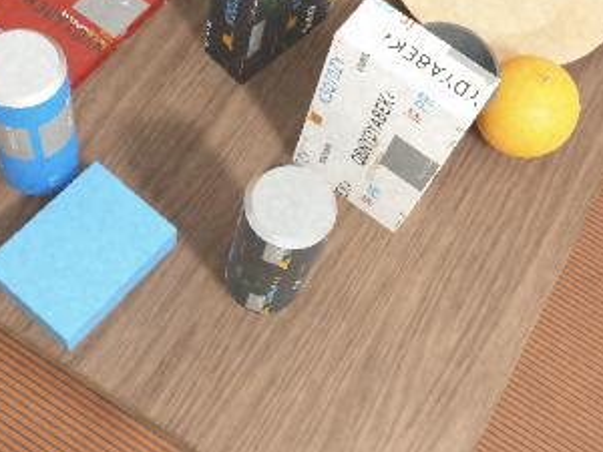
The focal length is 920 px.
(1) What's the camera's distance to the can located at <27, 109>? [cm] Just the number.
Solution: 52.1
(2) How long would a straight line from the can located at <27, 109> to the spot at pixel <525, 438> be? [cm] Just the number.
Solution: 94.1
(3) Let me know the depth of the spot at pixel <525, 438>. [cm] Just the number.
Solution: 126.5
